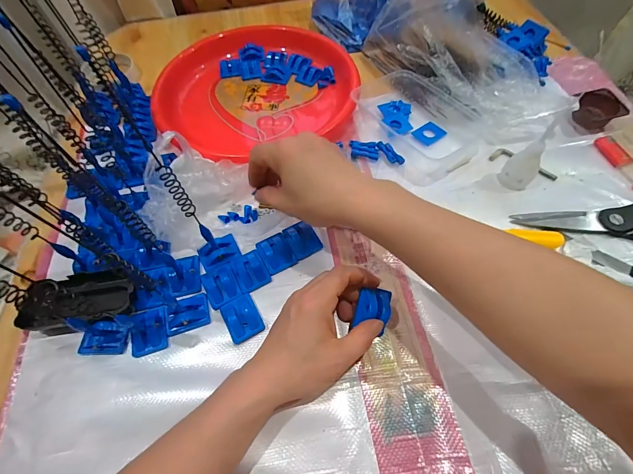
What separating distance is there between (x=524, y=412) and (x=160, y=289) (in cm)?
36.6

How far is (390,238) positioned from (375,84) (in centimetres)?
36.3

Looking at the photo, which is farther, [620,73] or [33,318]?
[620,73]

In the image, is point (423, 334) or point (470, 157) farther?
point (470, 157)

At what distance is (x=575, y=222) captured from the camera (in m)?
0.36

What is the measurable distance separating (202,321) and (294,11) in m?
0.63

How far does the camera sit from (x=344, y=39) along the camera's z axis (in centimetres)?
55.4

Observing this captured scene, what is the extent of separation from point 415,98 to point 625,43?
0.81 m

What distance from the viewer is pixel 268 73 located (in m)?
0.53

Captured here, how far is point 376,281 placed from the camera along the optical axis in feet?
0.98

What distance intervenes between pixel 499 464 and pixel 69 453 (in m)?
0.36

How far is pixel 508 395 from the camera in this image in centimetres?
28.7

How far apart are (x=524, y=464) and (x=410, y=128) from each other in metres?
0.39

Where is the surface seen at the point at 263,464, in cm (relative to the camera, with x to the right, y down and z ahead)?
(-4.4, 19.1, 26.6)

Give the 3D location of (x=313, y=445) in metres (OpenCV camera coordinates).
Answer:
(-0.002, 0.179, 0.272)

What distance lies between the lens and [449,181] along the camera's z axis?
404mm

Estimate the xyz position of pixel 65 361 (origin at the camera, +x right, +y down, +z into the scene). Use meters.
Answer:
(-0.247, 0.123, 0.313)

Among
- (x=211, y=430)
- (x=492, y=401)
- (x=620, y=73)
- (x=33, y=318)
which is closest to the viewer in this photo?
(x=211, y=430)

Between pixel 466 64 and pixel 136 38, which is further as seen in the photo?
pixel 136 38

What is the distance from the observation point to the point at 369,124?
1.504 feet

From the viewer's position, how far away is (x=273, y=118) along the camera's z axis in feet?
1.56

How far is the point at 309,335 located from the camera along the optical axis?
255mm

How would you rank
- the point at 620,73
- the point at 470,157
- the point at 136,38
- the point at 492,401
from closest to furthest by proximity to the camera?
the point at 492,401, the point at 470,157, the point at 136,38, the point at 620,73
